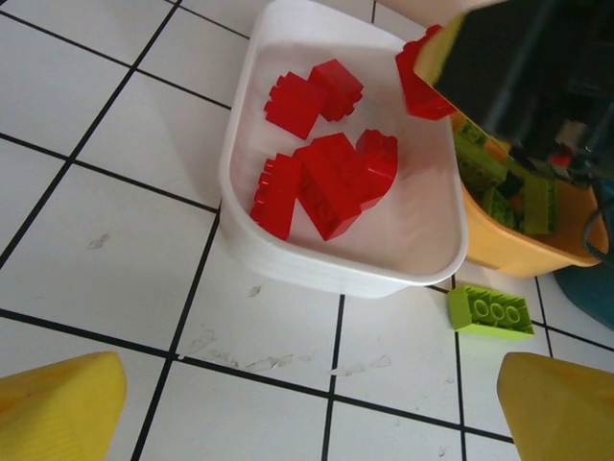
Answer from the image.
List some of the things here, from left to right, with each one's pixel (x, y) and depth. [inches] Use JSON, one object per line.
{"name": "white plastic bin", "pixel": [417, 234], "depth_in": 11.3}
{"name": "green toy brick", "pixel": [473, 309], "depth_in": 11.2}
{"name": "green toy brick", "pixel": [479, 171], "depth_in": 14.0}
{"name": "green toy brick", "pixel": [493, 203], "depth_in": 13.8}
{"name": "orange plastic bin", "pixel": [502, 249], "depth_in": 11.4}
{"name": "green toy brick", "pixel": [540, 202], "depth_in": 13.9}
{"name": "teal container", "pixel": [591, 289], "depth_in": 13.5}

